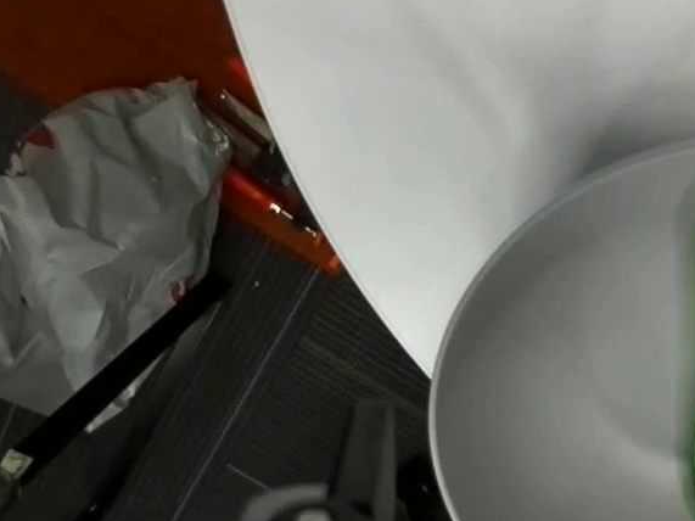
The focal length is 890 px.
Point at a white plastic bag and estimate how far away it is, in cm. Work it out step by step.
Pixel: (96, 216)
Endpoints: (17, 149), (160, 315)
Apparent span = sqrt((160 - 17)**2 + (315 - 149)**2) = 219 px
Actual span ~ 23.5 cm
Depth = focal length * actual span / apparent span = 890 * 23.5 / 219 = 95.5 cm
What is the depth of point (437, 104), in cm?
28.5
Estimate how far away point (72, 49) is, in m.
1.08
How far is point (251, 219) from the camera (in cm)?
113.8
